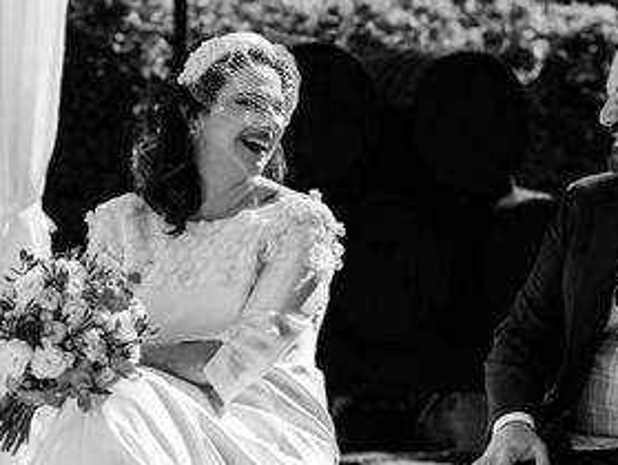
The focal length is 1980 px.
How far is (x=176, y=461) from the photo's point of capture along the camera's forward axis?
4.18 meters

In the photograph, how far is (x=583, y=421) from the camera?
14.3 ft

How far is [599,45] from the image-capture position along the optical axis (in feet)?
41.5

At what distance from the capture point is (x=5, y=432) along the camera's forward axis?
15.1 ft

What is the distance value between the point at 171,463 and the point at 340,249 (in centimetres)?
90

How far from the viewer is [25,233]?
18.2ft

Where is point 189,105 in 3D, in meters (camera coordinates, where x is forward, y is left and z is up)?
(4.89, 0.29, 0.31)

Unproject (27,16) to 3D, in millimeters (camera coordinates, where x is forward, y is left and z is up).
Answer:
(5542, 782, 600)

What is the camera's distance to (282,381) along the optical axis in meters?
4.65

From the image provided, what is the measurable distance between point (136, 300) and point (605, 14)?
883cm

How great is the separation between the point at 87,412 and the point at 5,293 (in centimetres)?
39

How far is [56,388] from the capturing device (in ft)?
13.7

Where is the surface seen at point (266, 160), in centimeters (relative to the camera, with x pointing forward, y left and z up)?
(489, 10, 18)

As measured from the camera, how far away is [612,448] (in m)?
4.28

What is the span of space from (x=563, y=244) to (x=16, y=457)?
5.80ft

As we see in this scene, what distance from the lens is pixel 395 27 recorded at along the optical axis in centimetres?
1232

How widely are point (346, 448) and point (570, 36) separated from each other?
124 inches
